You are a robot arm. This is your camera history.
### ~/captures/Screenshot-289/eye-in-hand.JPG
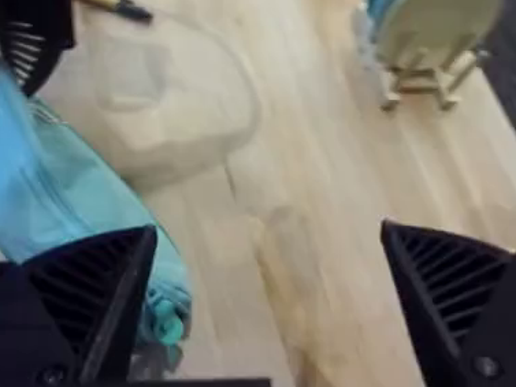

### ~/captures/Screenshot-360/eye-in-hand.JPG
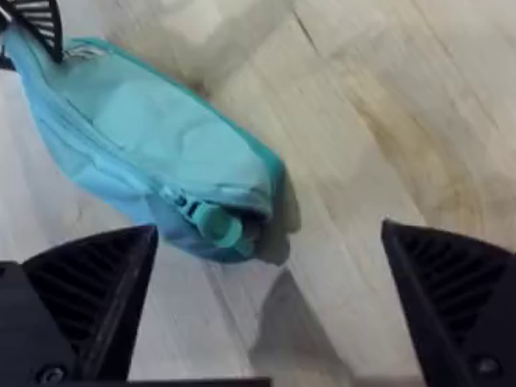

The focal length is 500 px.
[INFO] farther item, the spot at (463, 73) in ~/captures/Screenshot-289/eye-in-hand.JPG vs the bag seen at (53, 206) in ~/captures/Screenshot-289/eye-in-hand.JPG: the spot at (463, 73) in ~/captures/Screenshot-289/eye-in-hand.JPG
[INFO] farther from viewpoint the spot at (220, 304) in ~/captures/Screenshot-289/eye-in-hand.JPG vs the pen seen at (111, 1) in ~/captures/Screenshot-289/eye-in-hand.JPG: the pen seen at (111, 1) in ~/captures/Screenshot-289/eye-in-hand.JPG
